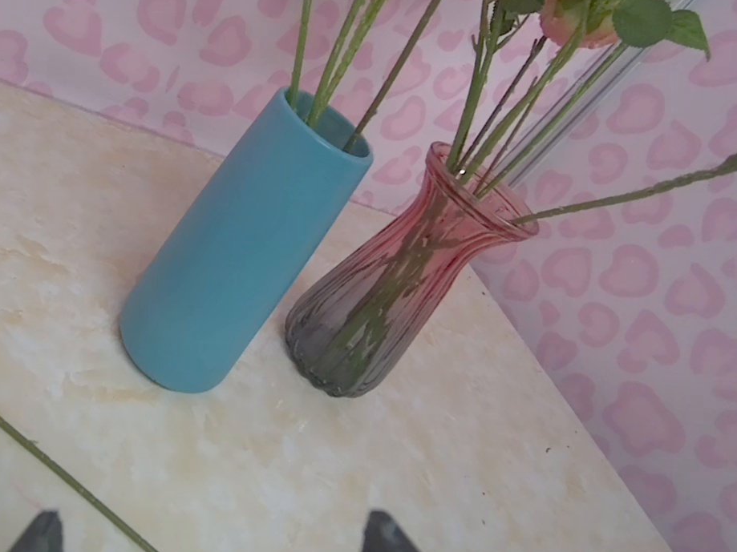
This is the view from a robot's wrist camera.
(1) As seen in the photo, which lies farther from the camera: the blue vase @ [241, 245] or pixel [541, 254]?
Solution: Pixel [541, 254]
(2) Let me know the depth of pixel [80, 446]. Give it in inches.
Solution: 12.5 in
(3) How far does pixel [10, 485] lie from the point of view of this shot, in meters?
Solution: 0.272 m
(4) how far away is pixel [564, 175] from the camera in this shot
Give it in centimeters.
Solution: 97.1 cm
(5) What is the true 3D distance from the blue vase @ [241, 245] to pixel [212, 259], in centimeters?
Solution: 2.4 cm
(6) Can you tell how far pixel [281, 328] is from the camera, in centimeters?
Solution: 53.4 cm
